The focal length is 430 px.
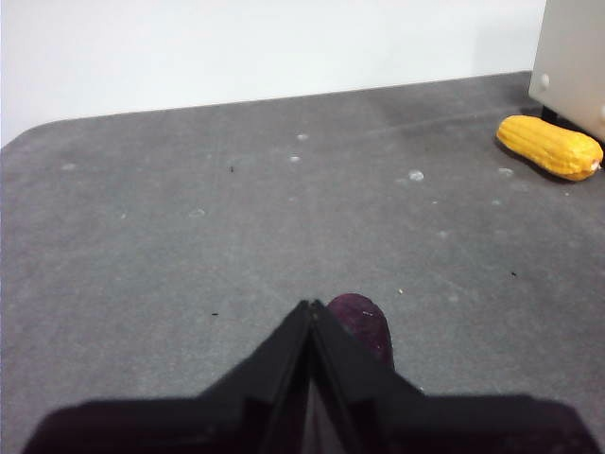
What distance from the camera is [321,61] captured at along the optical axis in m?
0.718

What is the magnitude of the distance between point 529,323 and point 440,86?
53.4cm

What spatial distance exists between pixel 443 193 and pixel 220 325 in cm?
25.1

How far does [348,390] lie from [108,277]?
31.6cm

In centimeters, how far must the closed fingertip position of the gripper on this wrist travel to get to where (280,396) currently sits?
4.4

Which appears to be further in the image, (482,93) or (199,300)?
(482,93)

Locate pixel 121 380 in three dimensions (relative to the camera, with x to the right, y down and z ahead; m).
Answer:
(-0.114, 0.093, 0.262)

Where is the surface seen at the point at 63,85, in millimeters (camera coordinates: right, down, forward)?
(-394, -228, 691)

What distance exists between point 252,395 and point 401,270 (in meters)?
0.264

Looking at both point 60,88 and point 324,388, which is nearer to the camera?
point 324,388

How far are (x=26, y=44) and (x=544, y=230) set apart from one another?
29.36 inches

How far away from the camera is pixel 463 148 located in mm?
506

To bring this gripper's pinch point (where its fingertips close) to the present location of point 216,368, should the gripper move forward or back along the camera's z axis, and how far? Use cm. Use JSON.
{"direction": "forward", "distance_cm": 14.1}

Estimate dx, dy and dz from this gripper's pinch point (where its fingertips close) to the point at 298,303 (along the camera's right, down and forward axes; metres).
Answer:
(-0.009, 0.025, 0.185)

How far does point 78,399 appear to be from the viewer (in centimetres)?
25.2

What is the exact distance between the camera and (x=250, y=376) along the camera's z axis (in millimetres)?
86

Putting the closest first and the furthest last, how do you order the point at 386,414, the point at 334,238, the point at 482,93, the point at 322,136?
the point at 386,414 → the point at 334,238 → the point at 322,136 → the point at 482,93

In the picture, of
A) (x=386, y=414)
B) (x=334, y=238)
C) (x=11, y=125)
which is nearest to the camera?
(x=386, y=414)

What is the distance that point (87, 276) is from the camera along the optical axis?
350 mm

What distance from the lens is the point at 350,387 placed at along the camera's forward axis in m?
0.081

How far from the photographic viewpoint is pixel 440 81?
73.4cm

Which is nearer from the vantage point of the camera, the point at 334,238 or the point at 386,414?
the point at 386,414

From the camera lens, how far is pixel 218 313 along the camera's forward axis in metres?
0.304

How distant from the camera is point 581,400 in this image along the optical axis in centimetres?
22.9

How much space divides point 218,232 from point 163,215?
0.073 m

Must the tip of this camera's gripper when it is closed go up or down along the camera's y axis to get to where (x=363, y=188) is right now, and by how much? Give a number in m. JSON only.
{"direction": "up", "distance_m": 0.070}

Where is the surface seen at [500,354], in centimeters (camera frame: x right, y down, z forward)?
(11.4, 7.6, 25.8)
